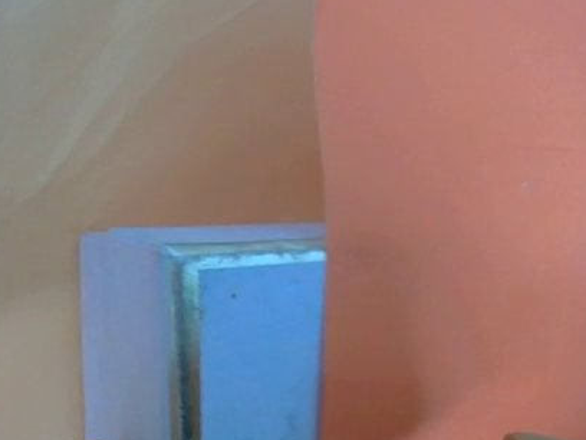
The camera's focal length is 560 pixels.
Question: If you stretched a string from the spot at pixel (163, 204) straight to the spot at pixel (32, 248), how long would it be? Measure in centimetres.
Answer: 3.2 cm

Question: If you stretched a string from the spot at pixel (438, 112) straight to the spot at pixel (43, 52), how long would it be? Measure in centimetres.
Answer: 9.5 cm

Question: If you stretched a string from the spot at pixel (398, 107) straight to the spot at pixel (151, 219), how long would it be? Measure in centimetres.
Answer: 6.8 cm

